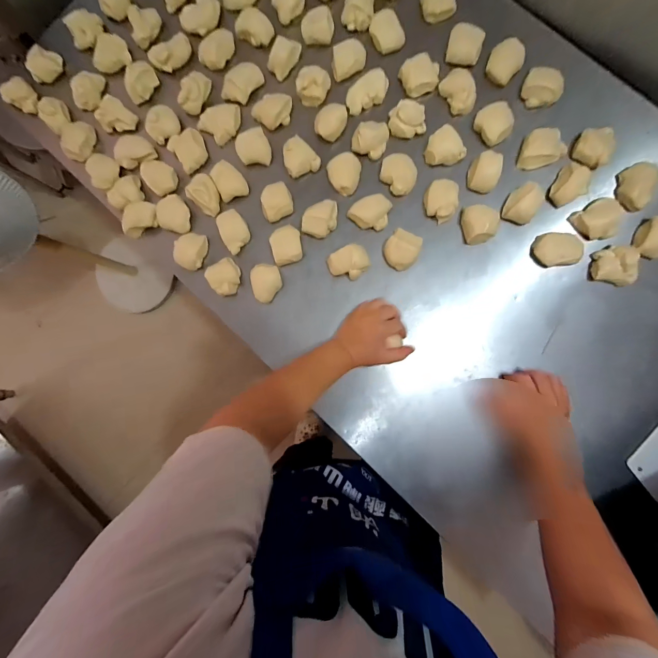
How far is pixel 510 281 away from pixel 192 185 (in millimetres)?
598

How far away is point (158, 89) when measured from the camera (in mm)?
658

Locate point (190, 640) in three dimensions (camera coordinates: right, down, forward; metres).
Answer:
(-0.065, 0.146, 0.154)

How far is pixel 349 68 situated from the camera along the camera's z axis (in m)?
0.608

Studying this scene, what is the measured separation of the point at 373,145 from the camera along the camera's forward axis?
59.3cm

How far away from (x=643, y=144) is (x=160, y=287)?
1678mm

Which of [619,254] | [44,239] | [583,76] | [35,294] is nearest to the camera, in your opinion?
[619,254]

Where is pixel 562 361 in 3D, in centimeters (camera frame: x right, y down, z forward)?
(41.2, 5.8, 57.8)

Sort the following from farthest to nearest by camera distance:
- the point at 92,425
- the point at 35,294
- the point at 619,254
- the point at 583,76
the point at 92,425
the point at 35,294
the point at 583,76
the point at 619,254

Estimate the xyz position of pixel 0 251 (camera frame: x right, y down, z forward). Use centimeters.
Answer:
(-82.7, -19.6, 82.6)

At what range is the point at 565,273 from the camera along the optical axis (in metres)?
0.562

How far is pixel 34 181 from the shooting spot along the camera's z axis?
153.6 centimetres

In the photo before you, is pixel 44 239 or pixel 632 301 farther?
pixel 44 239

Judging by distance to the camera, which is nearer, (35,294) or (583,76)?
(583,76)

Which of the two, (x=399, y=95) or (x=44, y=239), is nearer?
(x=399, y=95)

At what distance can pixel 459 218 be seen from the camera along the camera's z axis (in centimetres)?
58.5

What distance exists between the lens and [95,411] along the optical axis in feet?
5.129

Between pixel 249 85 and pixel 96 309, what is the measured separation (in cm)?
131.0

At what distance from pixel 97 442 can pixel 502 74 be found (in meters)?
2.013

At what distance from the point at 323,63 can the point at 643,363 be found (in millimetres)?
803

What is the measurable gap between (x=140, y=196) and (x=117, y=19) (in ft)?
1.299

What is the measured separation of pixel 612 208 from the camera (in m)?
0.542

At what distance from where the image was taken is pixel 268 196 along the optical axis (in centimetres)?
58.8
